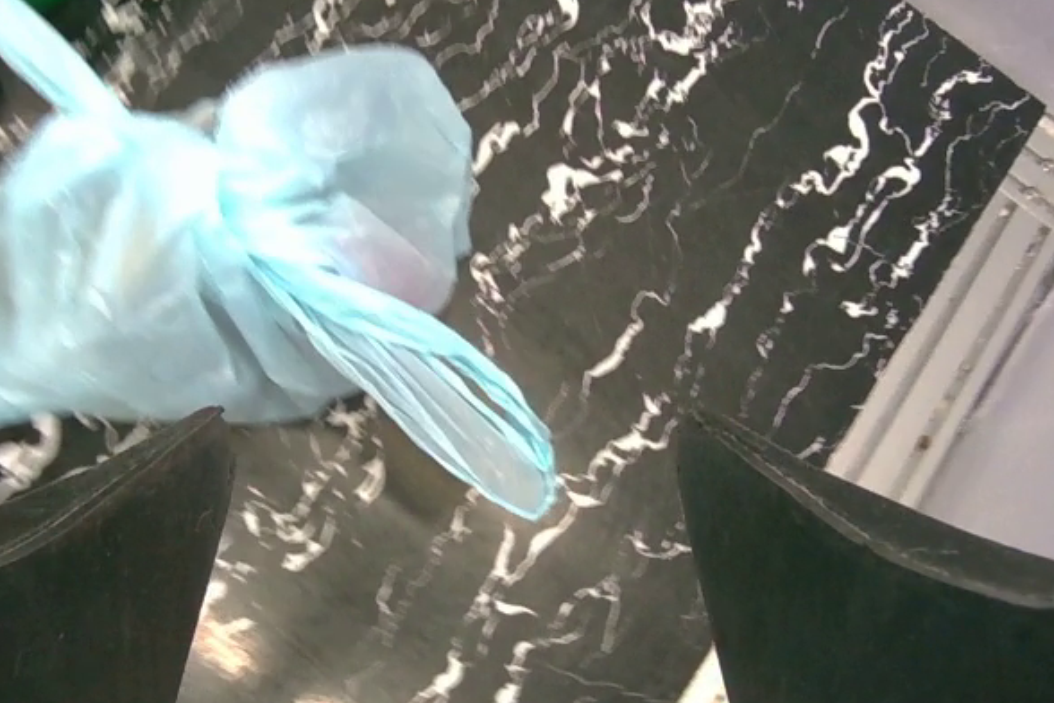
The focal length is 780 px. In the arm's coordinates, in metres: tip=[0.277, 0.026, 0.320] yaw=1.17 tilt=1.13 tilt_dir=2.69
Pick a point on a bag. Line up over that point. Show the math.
Bag: pixel (217, 268)
Spot straight below the gripper: (390, 490)
Gap right in the image ~ -0.081 m
Gap up in the image ~ 0.089 m
Image right, in the arm's axes = (cos(yaw), sin(yaw)) = (cos(1.17), sin(1.17)) = (0.390, 0.921)
Image up, in the arm's axes = (-sin(yaw), cos(yaw)) = (-0.921, 0.390)
Move = gap right * image right + gap up * image up = -0.081 * (0.390, 0.921) + 0.089 * (-0.921, 0.390) = (-0.114, -0.040) m
New position = tip + move = (0.277, 0.026) + (-0.114, -0.040) = (0.163, -0.014) m
Distance to move = sqrt((-0.114)**2 + (-0.040)**2) = 0.121 m
Already lined up (within 0.02 m)? 0.121 >= 0.02, so no
